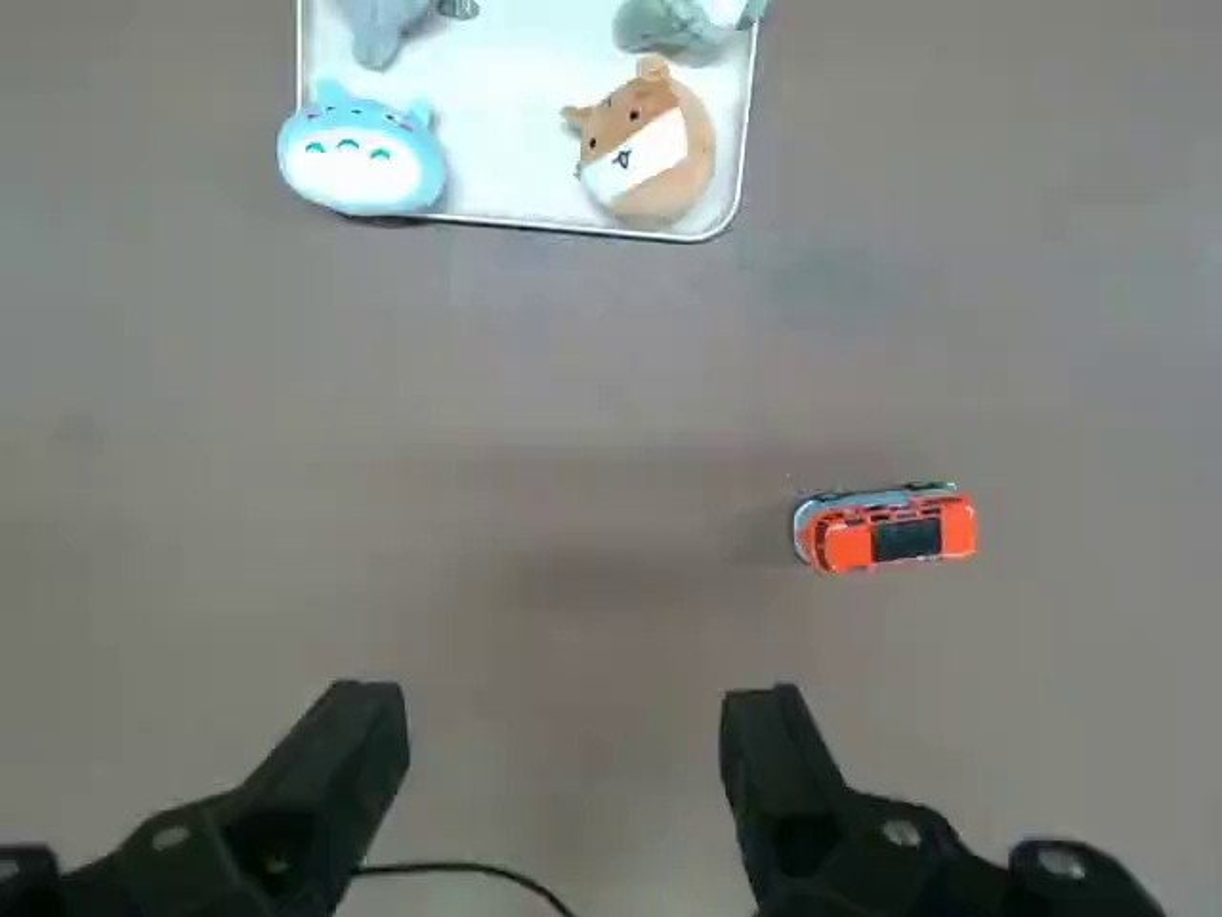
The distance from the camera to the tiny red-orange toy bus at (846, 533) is 51.9 cm.
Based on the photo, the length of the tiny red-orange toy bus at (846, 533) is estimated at 12.5 cm.
